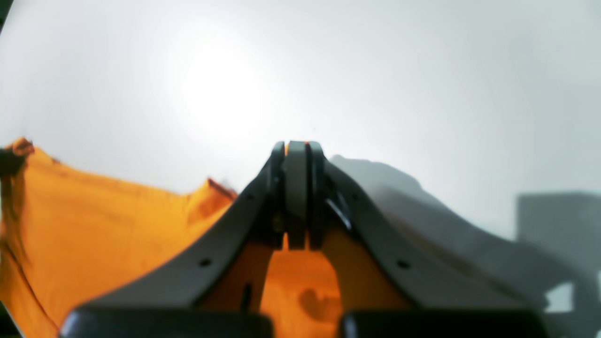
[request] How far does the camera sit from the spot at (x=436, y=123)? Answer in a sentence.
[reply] The distance from the camera to the spot at (x=436, y=123) comes out to 5.6 inches.
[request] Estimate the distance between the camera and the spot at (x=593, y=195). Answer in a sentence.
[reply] Seen from the camera, the spot at (x=593, y=195) lies at a depth of 4.4 inches.
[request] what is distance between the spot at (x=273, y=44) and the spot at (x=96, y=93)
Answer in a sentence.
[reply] The straight-line distance between the spot at (x=273, y=44) and the spot at (x=96, y=93) is 8.7 inches.
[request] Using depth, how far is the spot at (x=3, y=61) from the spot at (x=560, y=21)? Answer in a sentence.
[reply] Between the spot at (x=3, y=61) and the spot at (x=560, y=21), the distance is 25.8 inches.
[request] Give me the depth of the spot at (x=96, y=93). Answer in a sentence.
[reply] The camera sees the spot at (x=96, y=93) at a depth of 10.9 inches.
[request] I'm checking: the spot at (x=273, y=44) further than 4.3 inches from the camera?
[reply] yes
